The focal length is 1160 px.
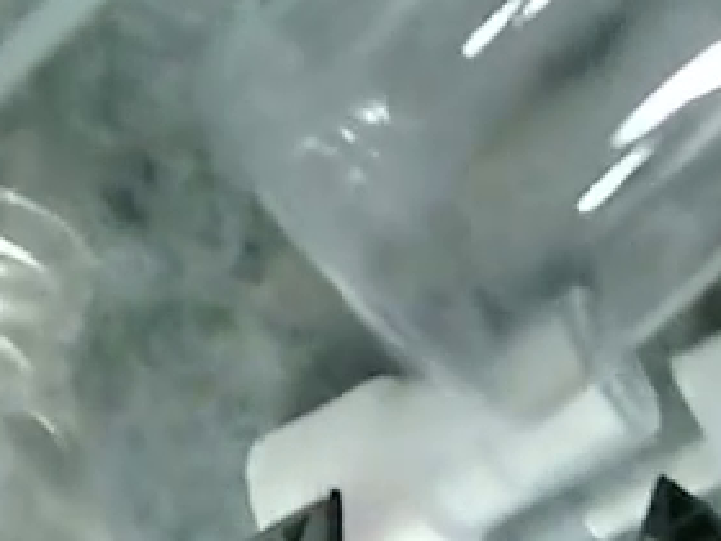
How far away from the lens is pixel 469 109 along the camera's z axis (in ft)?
0.406

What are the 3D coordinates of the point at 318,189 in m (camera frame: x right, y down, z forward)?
(-0.004, -0.009, 0.128)

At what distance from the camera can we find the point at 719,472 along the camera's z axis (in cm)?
13.4

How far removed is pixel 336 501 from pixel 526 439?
0.023m

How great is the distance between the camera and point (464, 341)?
0.434 ft

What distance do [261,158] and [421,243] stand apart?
0.019 metres

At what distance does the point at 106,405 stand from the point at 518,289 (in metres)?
0.050

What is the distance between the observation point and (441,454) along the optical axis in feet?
0.426

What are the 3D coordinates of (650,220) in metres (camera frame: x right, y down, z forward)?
(0.032, -0.006, 0.127)

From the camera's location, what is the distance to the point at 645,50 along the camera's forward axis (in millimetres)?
120

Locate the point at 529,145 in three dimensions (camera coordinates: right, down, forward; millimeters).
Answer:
(18, -13, 125)

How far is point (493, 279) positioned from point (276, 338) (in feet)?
0.085

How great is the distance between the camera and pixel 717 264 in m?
0.128

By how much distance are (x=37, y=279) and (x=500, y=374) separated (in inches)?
2.07

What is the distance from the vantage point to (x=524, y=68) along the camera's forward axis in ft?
0.400

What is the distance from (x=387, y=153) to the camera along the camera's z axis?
12.6 cm

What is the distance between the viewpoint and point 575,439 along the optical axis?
12.6 centimetres
